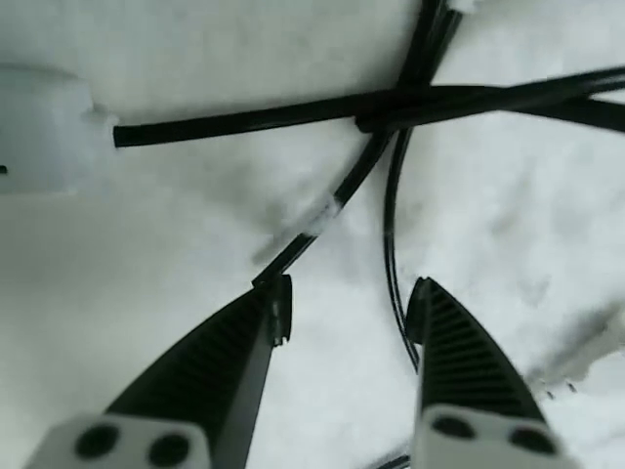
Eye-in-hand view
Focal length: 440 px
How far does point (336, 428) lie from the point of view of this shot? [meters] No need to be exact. Somewhere near 0.17 meters.
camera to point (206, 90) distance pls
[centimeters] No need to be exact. 12 centimeters from the camera.
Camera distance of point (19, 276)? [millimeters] That's 138 millimeters.
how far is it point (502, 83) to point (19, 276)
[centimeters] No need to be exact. My estimate is 15 centimeters.
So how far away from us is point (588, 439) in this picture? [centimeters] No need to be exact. Point (588, 439) sits about 17 centimeters away.
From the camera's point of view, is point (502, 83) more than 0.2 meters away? no
